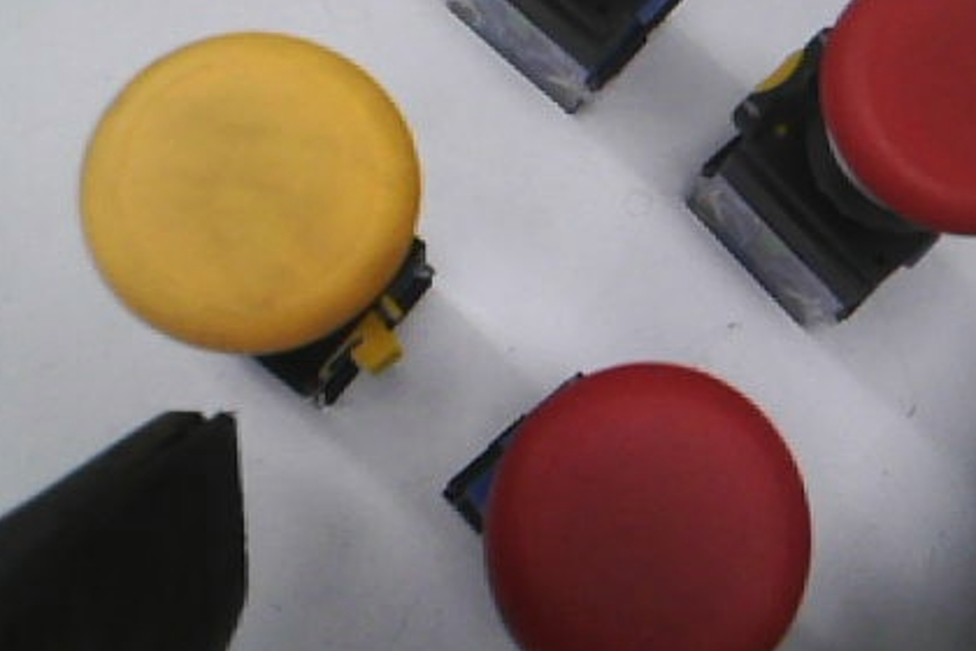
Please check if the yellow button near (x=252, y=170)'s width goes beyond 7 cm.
No.

